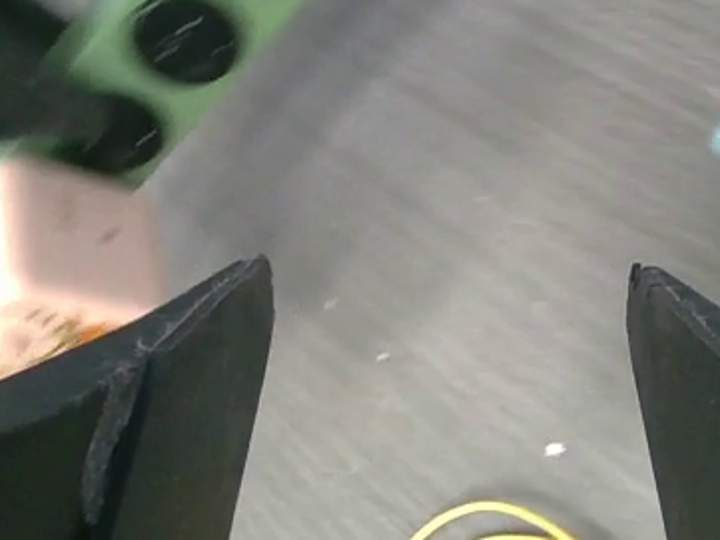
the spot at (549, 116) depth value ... 28.0 centimetres
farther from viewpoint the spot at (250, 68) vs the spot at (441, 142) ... The spot at (250, 68)
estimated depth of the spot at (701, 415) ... 10.2 centimetres
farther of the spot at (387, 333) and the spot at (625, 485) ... The spot at (387, 333)
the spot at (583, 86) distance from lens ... 27.2 centimetres
